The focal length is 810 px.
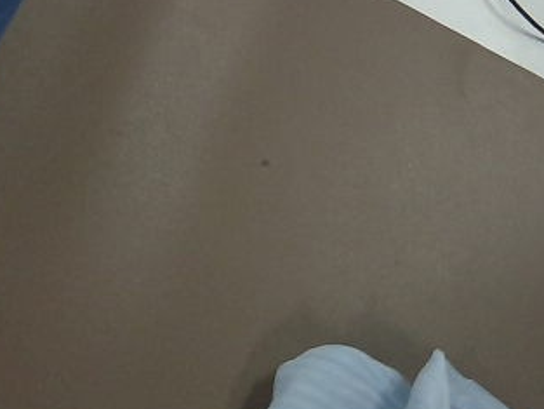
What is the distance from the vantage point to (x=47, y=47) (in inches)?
12.72

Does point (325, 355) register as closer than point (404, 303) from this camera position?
Yes

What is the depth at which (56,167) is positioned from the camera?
1.010 ft

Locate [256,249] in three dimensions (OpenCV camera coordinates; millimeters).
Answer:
(-6, 18, 326)

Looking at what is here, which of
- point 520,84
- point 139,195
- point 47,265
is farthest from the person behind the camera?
point 520,84

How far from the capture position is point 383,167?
36.0 centimetres

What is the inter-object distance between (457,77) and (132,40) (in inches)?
6.31

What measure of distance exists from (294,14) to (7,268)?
172 mm

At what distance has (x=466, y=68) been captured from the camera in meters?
0.398

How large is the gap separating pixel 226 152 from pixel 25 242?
8.8cm

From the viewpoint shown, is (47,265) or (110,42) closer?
(47,265)

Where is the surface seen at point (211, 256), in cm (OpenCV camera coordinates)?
(-2.4, 2.0, 31.8)

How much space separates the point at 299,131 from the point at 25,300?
13.3cm

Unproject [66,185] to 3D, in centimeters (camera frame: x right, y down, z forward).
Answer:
(-7.7, -0.7, 30.7)

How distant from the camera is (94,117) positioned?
320mm

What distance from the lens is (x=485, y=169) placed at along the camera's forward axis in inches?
14.98

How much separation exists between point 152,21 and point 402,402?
18.8cm

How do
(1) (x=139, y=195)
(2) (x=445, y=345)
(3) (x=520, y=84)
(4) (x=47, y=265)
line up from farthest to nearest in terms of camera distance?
(3) (x=520, y=84) → (2) (x=445, y=345) → (1) (x=139, y=195) → (4) (x=47, y=265)

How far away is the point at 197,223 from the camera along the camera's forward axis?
320mm

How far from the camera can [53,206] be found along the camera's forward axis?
0.993 ft

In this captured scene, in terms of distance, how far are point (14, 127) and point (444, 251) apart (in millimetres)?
186

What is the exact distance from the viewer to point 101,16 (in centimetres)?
33.6

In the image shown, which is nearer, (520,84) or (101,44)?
(101,44)
